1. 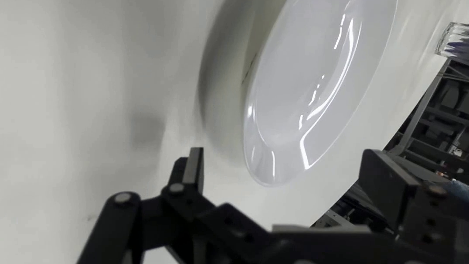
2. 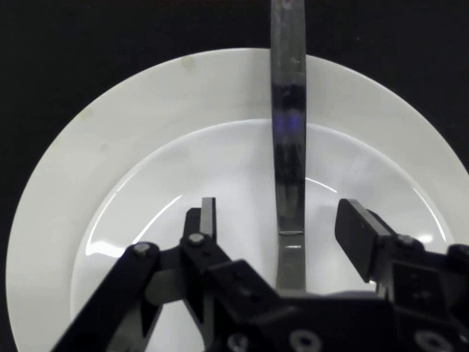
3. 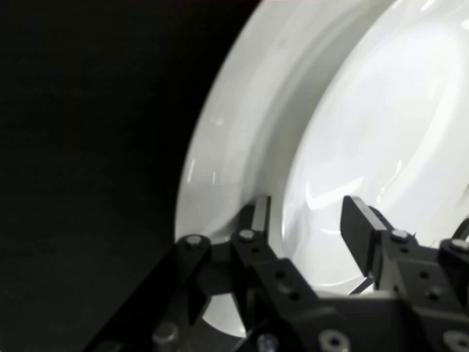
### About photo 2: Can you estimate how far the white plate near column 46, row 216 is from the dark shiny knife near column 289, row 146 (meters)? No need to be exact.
0.12 meters.

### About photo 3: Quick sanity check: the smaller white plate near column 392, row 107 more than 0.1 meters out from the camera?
Yep.

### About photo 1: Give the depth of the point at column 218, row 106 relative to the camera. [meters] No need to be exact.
0.19 meters.

